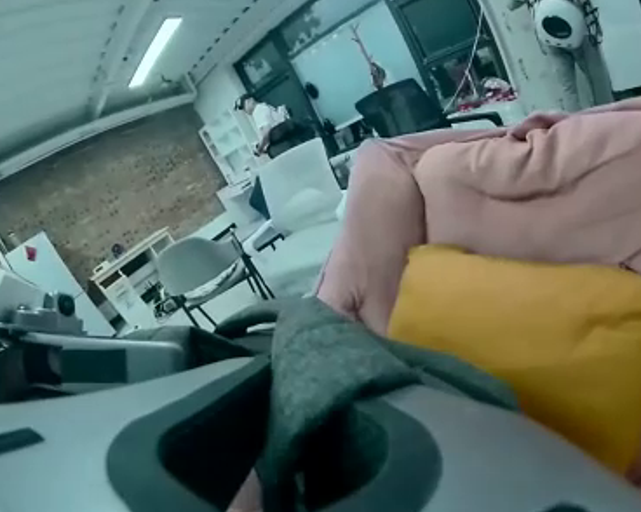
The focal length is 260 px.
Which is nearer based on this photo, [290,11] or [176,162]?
[290,11]

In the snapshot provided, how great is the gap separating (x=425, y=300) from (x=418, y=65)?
3669mm

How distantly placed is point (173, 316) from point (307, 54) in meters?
4.003

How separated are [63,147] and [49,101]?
28.76 inches

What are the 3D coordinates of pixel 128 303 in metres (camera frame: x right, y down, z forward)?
(-2.419, 0.669, 2.820)

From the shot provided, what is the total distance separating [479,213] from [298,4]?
424.5cm

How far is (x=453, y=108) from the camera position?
9.735ft

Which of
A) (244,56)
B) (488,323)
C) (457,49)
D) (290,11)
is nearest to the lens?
(488,323)

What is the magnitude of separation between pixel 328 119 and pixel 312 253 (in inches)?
131.11

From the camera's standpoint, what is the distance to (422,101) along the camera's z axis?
141.7 cm

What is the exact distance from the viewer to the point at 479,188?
1.106ft

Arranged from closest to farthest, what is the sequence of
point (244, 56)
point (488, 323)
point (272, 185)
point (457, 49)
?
point (488, 323) < point (272, 185) < point (457, 49) < point (244, 56)

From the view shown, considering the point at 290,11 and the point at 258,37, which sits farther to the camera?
the point at 258,37

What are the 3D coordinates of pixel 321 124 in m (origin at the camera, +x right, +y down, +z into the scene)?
(0.054, -2.086, 3.893)

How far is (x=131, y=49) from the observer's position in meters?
2.118

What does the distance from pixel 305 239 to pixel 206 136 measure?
13.643ft

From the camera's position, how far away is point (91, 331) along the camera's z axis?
2415 mm

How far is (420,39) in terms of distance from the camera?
2.644 metres

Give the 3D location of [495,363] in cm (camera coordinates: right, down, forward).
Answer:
(20.0, 12.3, 27.1)

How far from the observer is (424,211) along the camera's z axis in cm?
45.0

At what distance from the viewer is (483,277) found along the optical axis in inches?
12.41

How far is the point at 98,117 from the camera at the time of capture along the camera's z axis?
2.697 m

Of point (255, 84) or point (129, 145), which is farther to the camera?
point (255, 84)
